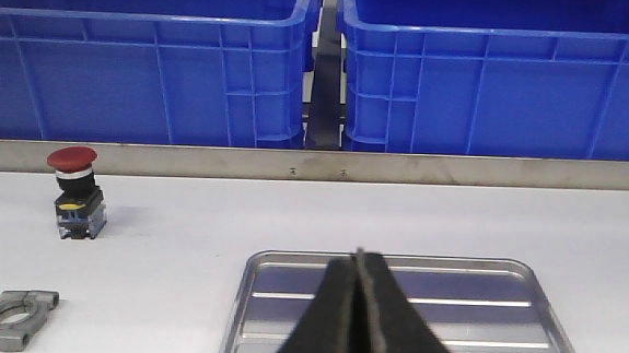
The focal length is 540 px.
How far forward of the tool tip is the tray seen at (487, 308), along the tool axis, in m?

About 0.250 metres along the axis.

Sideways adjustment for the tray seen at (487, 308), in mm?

My estimate is 103 millimetres right.

